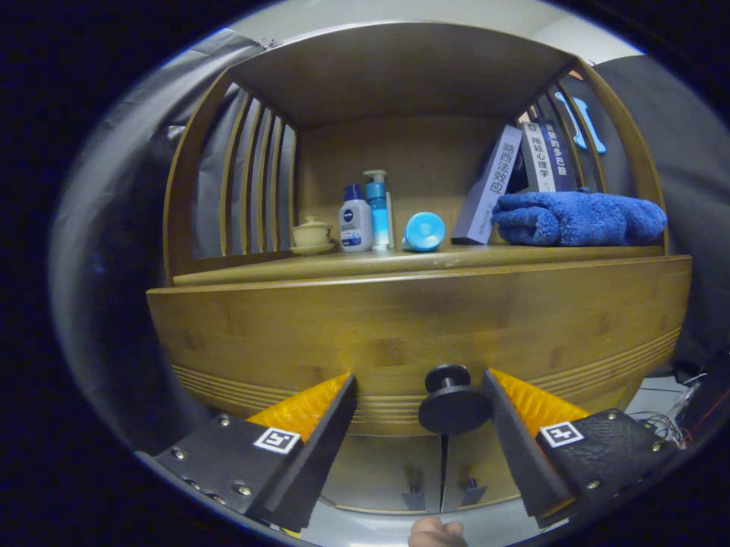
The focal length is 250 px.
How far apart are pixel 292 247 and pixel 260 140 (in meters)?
0.26

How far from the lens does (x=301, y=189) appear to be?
525 millimetres

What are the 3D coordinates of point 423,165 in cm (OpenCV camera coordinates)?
(11.4, -26.8, 47.8)

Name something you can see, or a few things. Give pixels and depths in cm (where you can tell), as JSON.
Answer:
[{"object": "bench", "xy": [413, 262], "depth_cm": 15.1}, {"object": "saucer", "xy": [312, 251]}]

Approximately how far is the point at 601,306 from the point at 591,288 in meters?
0.02

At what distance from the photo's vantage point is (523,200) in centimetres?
20.3

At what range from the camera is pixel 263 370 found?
168mm

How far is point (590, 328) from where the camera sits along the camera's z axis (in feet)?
0.40

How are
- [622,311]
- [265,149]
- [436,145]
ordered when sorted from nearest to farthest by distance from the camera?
1. [622,311]
2. [265,149]
3. [436,145]

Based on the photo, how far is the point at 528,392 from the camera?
0.09m

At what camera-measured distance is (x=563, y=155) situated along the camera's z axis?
26.3 centimetres

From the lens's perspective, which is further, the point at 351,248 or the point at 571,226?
the point at 351,248

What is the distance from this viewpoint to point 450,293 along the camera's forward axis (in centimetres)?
13.9

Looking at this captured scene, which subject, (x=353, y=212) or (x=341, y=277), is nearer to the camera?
(x=341, y=277)

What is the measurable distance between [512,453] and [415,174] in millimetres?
536

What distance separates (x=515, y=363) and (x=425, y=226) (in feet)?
0.45

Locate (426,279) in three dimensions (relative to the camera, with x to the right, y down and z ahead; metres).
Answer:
(0.035, 0.004, 0.140)

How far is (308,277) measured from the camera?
16.2cm
